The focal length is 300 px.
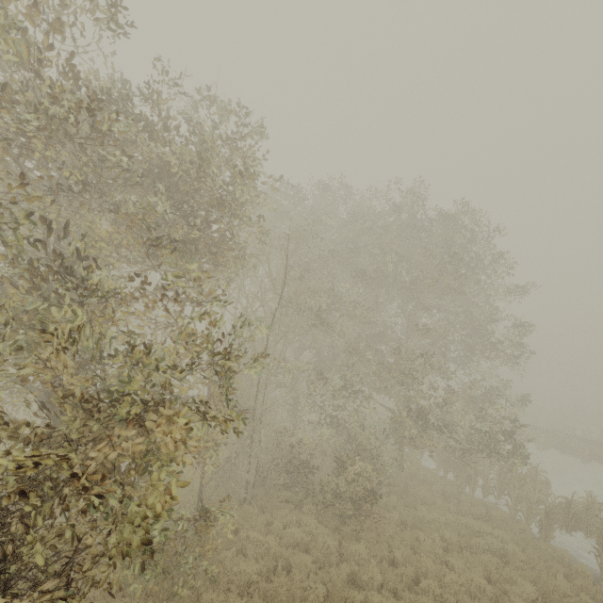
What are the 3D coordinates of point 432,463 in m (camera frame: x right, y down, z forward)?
(8.59, 10.56, 19.70)

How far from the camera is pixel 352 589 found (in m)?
8.59

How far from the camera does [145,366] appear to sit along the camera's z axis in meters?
4.46

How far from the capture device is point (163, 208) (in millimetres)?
5672

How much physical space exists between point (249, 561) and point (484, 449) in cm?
1128

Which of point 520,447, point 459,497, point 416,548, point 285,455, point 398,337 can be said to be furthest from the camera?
point 398,337

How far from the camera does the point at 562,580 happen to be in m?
9.14

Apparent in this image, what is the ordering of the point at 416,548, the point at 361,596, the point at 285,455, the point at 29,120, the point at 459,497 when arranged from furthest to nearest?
the point at 459,497 > the point at 285,455 > the point at 416,548 > the point at 361,596 > the point at 29,120

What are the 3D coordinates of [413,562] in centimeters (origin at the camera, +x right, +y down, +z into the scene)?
(340, 793, 918)

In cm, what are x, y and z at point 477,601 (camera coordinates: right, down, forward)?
(482, 823, 827)

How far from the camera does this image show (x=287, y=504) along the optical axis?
39.6ft

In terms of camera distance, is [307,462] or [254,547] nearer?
[254,547]

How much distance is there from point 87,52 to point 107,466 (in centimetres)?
644

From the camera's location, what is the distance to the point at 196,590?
7527 mm

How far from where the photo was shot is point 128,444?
138 inches

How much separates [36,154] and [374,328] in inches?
661

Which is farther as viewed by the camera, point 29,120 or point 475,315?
point 475,315

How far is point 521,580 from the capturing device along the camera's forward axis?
9344 millimetres

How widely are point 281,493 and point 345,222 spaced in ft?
42.2

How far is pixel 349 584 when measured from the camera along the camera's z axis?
863 centimetres

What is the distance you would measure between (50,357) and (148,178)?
451cm

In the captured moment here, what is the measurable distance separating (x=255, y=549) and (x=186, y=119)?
12.4 metres

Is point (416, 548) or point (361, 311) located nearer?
point (416, 548)
